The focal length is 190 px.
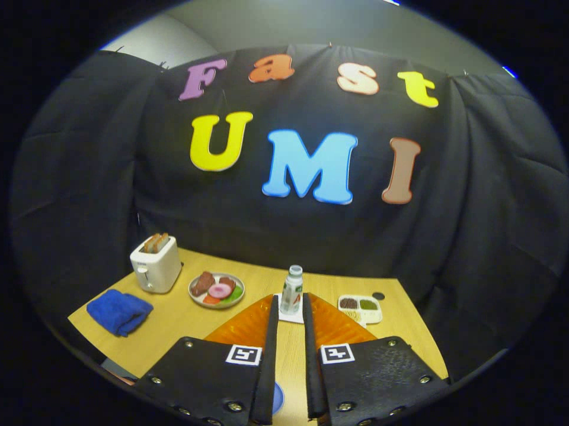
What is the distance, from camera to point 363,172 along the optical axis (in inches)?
26.53

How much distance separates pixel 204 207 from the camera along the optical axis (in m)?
0.842

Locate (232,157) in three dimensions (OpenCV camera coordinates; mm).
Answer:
(-215, -264, 755)

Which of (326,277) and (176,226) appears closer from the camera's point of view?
(326,277)

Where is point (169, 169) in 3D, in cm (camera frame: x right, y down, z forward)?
(-57.8, -25.6, 83.7)

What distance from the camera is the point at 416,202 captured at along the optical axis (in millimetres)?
658

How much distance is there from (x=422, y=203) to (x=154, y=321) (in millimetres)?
1084

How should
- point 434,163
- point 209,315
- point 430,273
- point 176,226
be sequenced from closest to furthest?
point 209,315 → point 434,163 → point 430,273 → point 176,226

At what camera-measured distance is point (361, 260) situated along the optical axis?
76.4 cm

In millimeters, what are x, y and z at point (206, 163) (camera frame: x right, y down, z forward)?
(-345, -253, 787)

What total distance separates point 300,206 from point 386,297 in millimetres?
555

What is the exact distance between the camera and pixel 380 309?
53.3 centimetres

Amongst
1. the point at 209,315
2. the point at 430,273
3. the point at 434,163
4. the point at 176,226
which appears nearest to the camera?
the point at 209,315

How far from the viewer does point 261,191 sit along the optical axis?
30.31 inches

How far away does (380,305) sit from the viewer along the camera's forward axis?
1.909 feet

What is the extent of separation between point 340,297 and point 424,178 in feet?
2.076

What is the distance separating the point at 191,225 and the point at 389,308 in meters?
0.964

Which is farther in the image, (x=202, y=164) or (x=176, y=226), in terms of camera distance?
(x=176, y=226)

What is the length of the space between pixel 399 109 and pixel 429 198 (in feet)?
1.447

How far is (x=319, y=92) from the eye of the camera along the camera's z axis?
62.1 centimetres

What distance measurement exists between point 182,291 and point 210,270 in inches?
7.81

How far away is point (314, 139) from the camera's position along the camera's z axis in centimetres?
67.7

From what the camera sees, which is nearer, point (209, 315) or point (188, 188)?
point (209, 315)
